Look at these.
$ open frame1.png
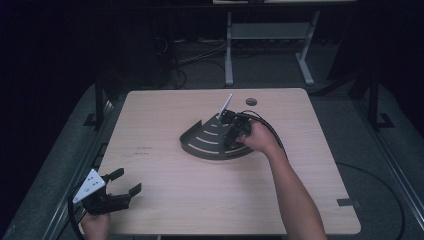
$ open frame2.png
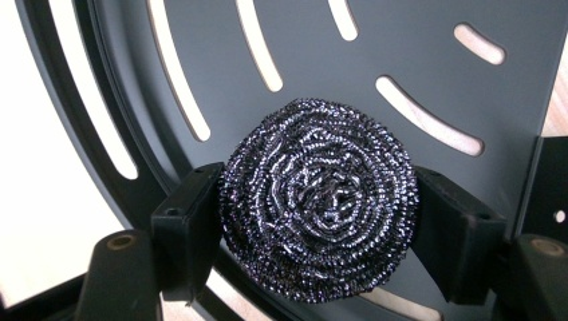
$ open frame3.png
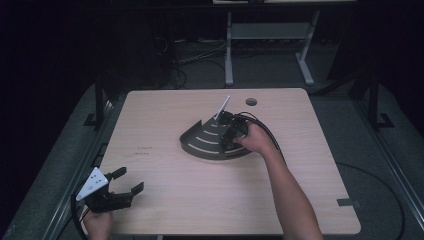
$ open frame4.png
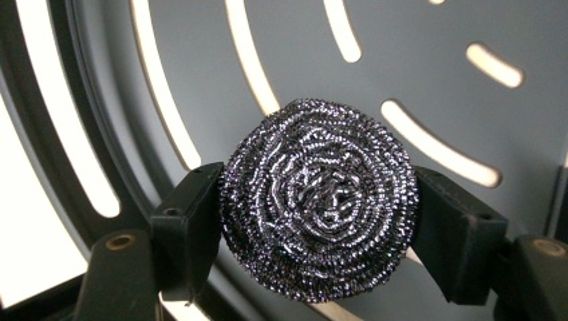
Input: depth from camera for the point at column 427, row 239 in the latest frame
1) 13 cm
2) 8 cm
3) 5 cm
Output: 2
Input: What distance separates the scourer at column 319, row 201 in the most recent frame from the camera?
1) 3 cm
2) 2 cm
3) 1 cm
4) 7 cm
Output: 4
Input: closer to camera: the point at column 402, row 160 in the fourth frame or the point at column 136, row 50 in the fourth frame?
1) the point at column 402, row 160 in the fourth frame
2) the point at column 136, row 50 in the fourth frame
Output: 1
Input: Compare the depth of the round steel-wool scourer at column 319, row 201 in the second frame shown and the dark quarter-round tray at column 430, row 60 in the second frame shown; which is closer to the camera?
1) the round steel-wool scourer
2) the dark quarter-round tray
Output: 1
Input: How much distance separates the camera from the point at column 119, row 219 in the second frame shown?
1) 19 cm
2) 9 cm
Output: 2
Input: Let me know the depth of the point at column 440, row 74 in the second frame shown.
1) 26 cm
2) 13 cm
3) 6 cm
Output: 2
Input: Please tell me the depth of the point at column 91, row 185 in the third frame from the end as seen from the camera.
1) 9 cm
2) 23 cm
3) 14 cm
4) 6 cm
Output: 3
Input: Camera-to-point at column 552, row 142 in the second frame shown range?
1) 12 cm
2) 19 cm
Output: 1
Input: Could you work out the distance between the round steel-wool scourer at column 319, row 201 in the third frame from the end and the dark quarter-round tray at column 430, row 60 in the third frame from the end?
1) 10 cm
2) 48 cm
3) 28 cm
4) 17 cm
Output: 1
